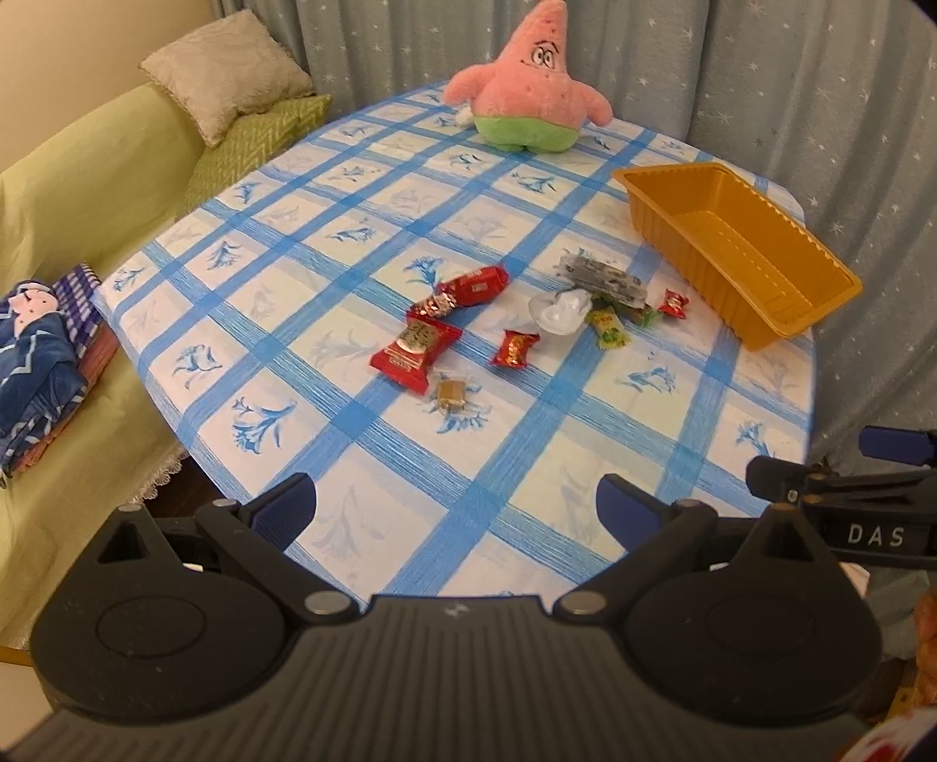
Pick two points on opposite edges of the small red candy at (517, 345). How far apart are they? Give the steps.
Physical span ≈ 3.3 cm
Opposite edges: (507, 368), (523, 332)
Span in pixels = √((523 − 507)² + (368 − 332)²) = 39 px
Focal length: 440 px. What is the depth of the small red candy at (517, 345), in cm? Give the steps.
Distance = focal length × physical span / span in pixels = 440 × 3.3 / 39 = 37.2 cm
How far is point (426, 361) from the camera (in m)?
0.342
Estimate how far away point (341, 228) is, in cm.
48.5
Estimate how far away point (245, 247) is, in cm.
47.2
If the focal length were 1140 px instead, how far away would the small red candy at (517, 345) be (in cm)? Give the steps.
Distance = focal length × physical span / span in pixels = 1140 × 3.3 / 39 = 96.5 cm
